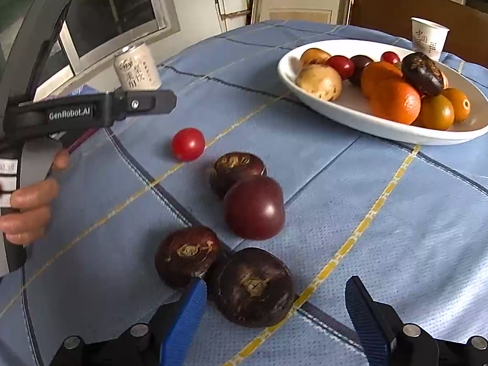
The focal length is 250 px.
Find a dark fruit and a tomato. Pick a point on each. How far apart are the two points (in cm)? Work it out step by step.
Dark fruit: at (251, 288), depth ≈ 11.8 cm
Tomato: at (188, 143), depth ≈ 19.7 cm
Difference in the image plane ≈ 11.5 cm
Depth difference = 19.7 - 11.8 = 7.9 cm
Total distance = sqrt(difference in the image plane^2 + depth difference^2) = sqrt(11.5^2 + 7.9^2) = 14.0 cm
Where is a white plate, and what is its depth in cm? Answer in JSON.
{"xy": [351, 117], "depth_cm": 17.9}
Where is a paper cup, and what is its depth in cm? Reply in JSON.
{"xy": [428, 36], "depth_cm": 29.0}
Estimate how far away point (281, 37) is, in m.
0.445
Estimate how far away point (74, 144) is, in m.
0.272
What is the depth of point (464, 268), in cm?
12.9
